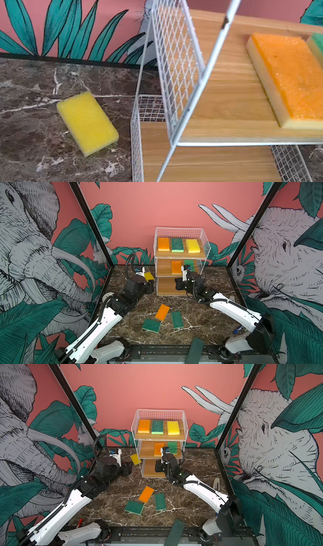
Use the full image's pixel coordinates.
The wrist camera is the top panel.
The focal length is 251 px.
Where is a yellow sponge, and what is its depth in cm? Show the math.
Pixel: (88, 122)
Edges: (72, 96), (103, 148)
Span in pixels = √((103 - 72)² + (148 - 96)²) = 61 px
Actual span ≈ 11.8 cm
Depth = focal length × actual span / span in pixels = 251 × 11.8 / 61 = 48.6 cm
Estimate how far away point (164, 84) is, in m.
0.257
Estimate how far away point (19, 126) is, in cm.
45.3
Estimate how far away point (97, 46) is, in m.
0.588
